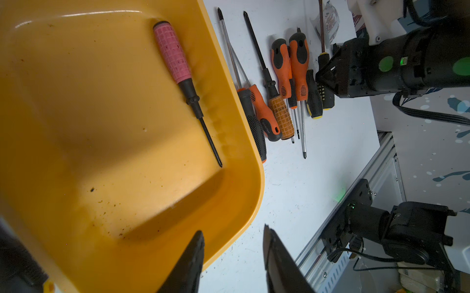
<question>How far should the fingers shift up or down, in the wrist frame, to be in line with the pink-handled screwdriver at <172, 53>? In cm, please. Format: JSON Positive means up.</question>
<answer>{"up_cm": 9.0}</answer>
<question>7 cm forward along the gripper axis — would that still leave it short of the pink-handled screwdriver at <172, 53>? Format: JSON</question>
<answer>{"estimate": true}</answer>
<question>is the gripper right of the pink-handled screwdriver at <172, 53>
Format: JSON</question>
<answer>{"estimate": true}</answer>
